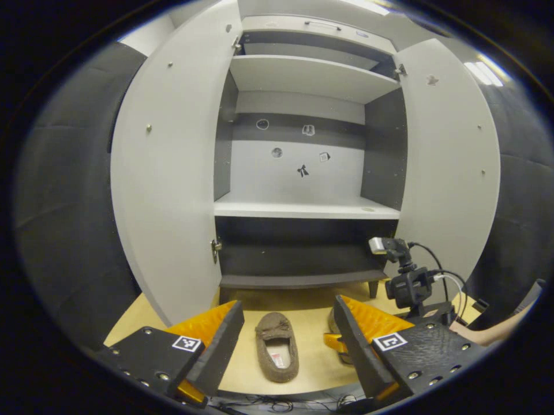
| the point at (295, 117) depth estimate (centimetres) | 56.3 |
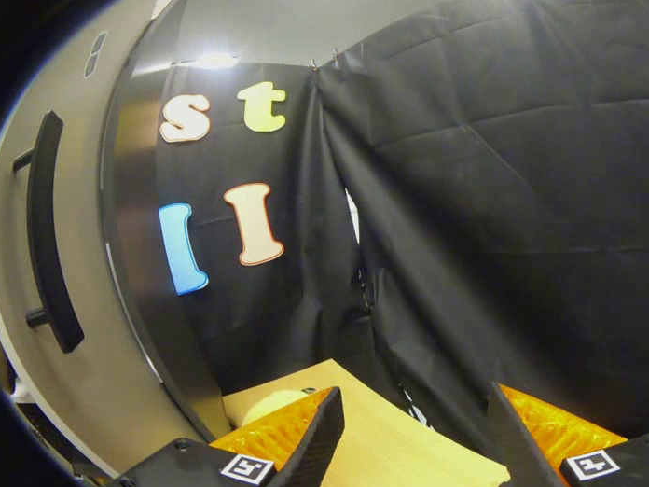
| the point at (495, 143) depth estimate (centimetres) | 54.7 |
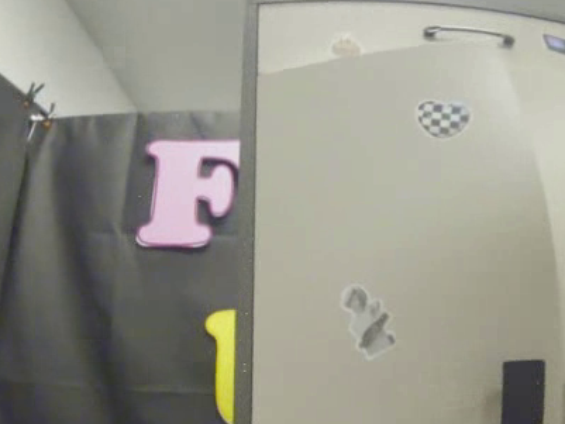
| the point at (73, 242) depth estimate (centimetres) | 106.3 |
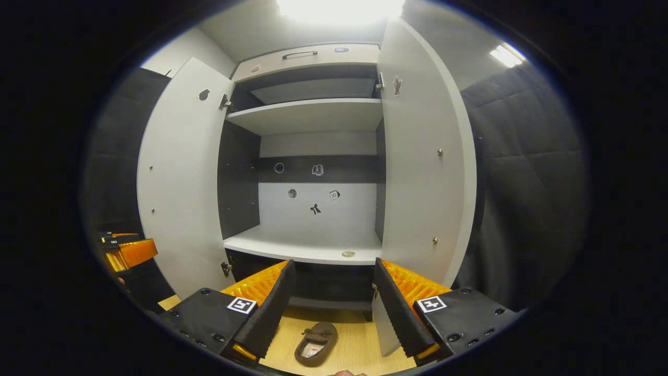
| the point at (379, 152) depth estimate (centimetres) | 57.6 |
